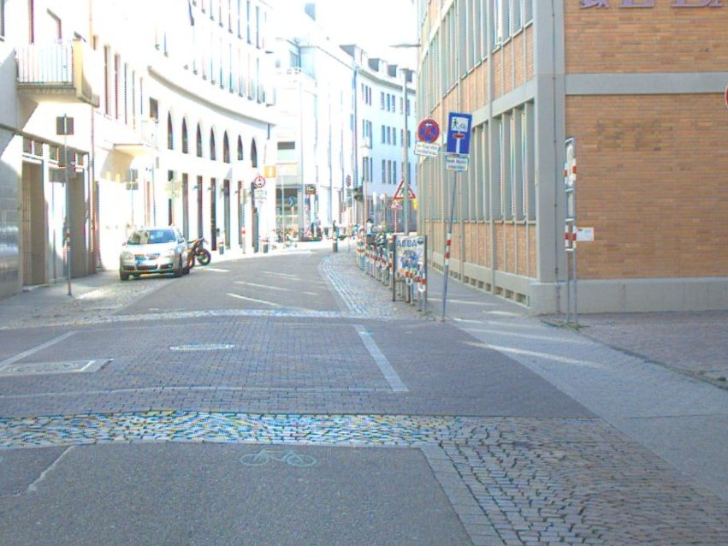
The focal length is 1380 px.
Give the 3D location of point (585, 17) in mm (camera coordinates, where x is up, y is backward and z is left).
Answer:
(3991, -22605, -3632)

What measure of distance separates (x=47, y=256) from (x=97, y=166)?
29.4 feet

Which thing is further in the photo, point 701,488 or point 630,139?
point 630,139

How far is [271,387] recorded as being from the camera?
1285 cm

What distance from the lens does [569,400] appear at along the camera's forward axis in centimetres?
1232

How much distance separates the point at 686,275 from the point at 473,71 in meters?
9.44

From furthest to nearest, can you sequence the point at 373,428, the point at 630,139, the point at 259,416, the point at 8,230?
the point at 8,230, the point at 630,139, the point at 259,416, the point at 373,428

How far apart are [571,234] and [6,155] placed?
1436cm

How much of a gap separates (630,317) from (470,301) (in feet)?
17.3

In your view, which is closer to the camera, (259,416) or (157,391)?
(259,416)

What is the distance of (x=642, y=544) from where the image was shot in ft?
22.6

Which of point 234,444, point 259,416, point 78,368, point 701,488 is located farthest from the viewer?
point 78,368

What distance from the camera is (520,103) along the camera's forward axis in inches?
968

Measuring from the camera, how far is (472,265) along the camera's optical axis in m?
31.3

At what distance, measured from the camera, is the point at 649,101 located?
22711 mm

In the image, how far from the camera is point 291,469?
859cm

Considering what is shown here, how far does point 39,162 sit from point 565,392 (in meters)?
23.8

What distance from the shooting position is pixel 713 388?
12926 mm

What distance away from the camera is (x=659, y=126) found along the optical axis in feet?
74.5

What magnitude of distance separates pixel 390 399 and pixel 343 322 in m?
9.16

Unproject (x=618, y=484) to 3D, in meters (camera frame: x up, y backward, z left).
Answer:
(-1.23, -8.50, -1.55)

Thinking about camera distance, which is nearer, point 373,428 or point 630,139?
point 373,428

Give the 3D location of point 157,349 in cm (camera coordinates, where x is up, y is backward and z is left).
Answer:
(-89, -1676, 251)
